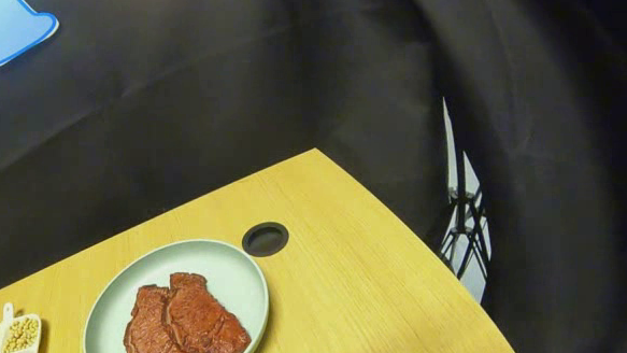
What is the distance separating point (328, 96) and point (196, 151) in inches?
9.40

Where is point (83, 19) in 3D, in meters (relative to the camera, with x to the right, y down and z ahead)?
(-0.268, -0.268, 0.353)

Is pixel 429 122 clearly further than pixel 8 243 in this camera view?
Yes

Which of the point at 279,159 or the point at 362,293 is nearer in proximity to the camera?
the point at 362,293

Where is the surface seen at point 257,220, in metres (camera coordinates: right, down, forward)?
(-0.069, 0.061, 0.416)

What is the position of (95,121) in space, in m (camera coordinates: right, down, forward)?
(-0.291, -0.103, 0.409)

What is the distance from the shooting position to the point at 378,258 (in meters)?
0.332

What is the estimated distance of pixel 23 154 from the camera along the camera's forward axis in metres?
0.360

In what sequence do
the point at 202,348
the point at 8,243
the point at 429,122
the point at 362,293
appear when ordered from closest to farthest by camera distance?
the point at 202,348 < the point at 362,293 < the point at 8,243 < the point at 429,122

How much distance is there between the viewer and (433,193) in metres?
0.721

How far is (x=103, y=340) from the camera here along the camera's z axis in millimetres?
267

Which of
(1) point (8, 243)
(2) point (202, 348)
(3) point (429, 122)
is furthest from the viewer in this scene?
(3) point (429, 122)

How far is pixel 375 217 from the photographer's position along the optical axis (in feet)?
1.259

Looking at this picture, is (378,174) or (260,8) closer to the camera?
(260,8)

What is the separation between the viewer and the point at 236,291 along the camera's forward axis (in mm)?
310

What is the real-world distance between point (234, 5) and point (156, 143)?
0.272m

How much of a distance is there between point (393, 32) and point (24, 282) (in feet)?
2.617

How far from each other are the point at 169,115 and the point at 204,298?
0.307m

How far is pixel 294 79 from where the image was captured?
1.731ft

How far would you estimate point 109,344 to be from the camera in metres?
0.262

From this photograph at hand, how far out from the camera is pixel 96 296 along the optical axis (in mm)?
338

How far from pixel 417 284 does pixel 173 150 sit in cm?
38.8

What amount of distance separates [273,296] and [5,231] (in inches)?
17.43
